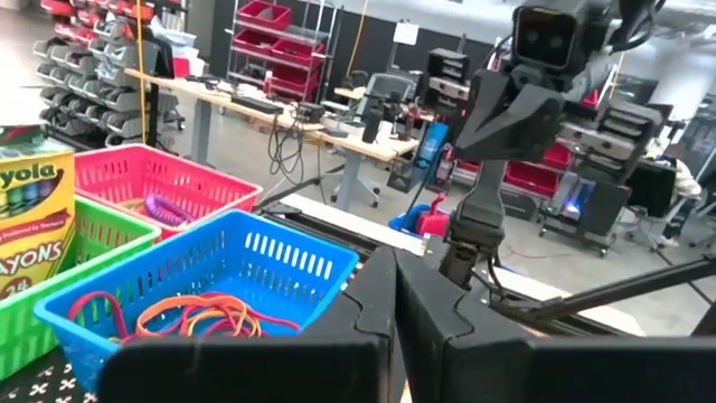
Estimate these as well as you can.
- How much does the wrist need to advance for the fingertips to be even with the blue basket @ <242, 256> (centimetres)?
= 16.6
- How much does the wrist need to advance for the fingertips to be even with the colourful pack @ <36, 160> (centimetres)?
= 10.2
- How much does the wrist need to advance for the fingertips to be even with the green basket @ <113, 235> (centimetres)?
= 12.7
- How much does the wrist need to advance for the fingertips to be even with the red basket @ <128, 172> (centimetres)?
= 25.2
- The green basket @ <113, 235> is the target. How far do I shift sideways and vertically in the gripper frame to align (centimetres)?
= 18.0 left; 4.9 down
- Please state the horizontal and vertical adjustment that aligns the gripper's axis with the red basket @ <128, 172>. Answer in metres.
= 0.244 left; 0.038 down
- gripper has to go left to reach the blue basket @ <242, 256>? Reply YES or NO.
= YES
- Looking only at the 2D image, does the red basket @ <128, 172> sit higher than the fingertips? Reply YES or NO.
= YES
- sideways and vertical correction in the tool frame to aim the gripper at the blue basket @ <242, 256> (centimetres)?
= 10.8 left; 8.5 down
